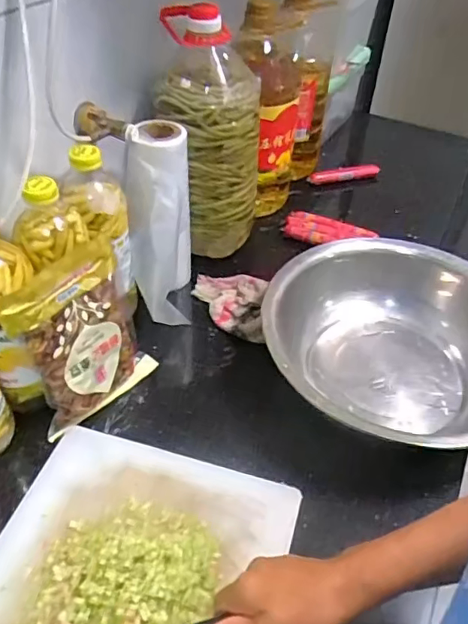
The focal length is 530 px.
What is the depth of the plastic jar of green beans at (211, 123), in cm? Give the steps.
Endpoints: (206, 2), (206, 257)
Actual size ≈ 40.2 cm
Size in pixels = 257 − 2 = 255 px
Distance = focal length × actual size ÷ size in pixels = 530 × 40.2 ÷ 255 = 83.6 cm
